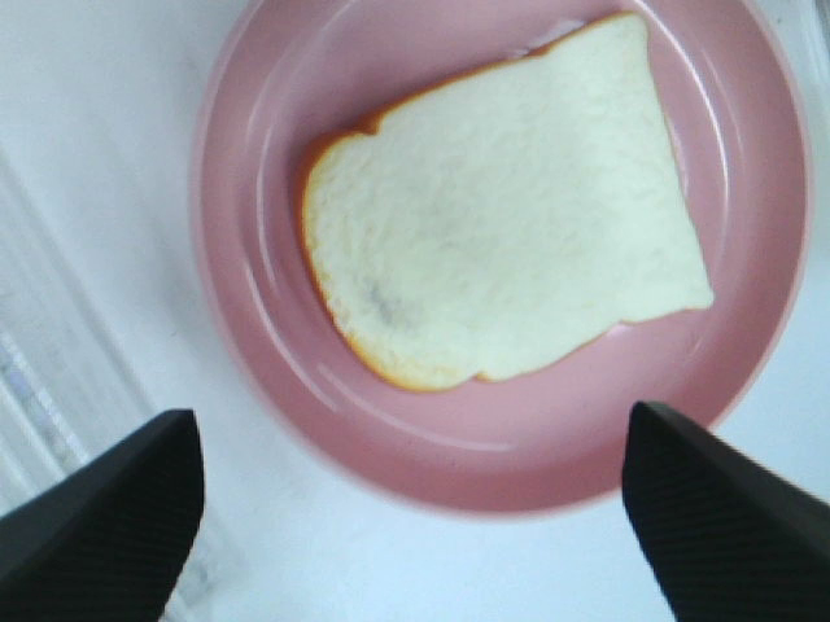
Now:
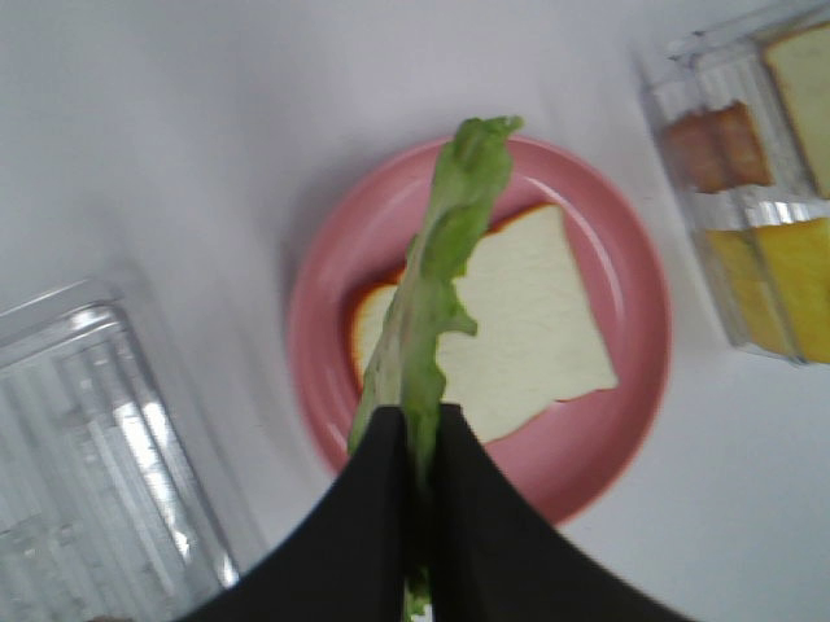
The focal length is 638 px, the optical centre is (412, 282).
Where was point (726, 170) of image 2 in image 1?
out of view
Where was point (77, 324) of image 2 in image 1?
out of view
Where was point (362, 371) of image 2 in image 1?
[319, 266]
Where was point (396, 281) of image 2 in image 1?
[373, 129]
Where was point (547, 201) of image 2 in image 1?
[624, 9]
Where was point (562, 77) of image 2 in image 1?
out of view
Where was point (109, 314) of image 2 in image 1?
out of view
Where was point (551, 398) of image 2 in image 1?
[613, 319]
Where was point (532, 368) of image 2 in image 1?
[585, 274]
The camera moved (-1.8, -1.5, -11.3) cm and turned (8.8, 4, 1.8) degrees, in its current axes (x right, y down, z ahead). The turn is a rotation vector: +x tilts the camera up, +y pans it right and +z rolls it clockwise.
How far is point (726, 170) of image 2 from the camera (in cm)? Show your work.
Match in image 1: out of view, so can't triangulate
Depth ≈ 34.7 cm
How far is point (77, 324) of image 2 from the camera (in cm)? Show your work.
Match in image 1: out of view, so can't triangulate
Depth ≈ 29.6 cm
